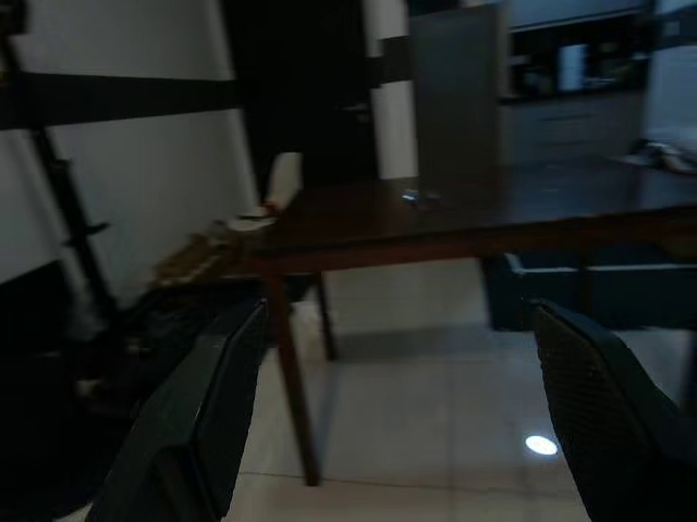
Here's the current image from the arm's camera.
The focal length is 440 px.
Determine the distance from the surface at (671, 228) to the surface at (614, 395). Answer in millimeters. Answer: That's roughly 933 mm.
which is nearer, the surface at (646, 417) or the surface at (292, 404) Answer: That's the surface at (646, 417).
Find out if the surface at (661, 409) is farther than 200 mm from the camera
True or false? Answer: False
